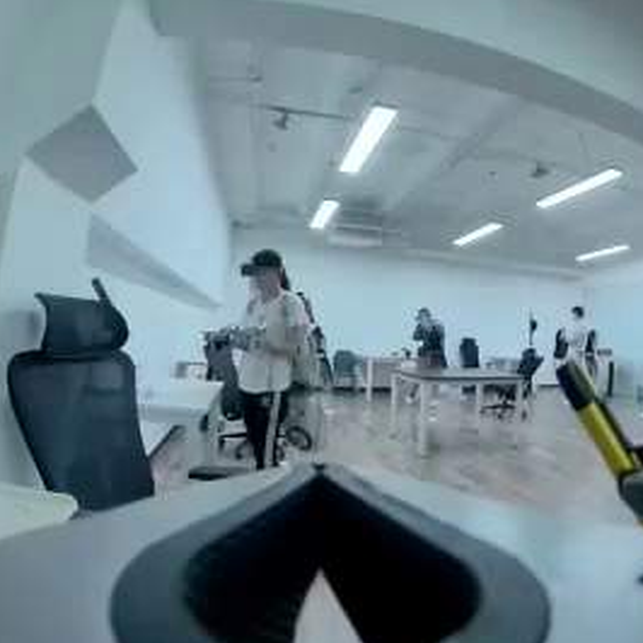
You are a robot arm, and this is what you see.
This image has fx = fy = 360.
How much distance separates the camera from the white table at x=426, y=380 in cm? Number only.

328.0

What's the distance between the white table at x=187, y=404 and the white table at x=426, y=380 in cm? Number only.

241.0

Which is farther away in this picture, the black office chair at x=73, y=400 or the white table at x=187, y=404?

white table

